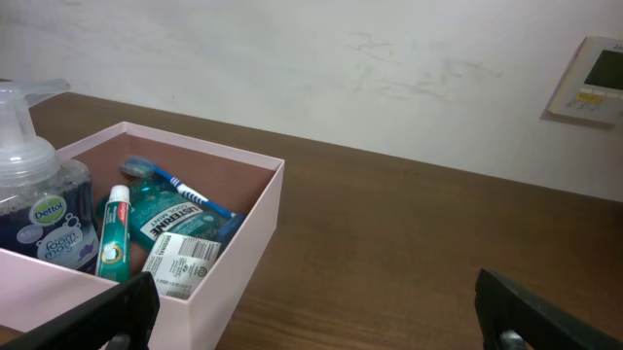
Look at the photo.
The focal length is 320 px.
Query: Where in the image do you see any container, and how far from the camera (in millimetres)? (Use "absent" if it's out of view.)
Result: (243, 262), 270 mm
Query: Range to the foam soap bottle in millimetres? (Use "absent" if it's out of view.)
Result: 225 mm.
Query: Give me the range from the camera to the surface at (561, 212). Give it in millimetres.
Result: 534 mm.
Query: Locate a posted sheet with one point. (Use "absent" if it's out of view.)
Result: absent
Query: Locate a toothpaste tube and estimate the distance from the camera (millimetres). (Use "absent" if it's out of view.)
Result: (113, 234), 281 mm
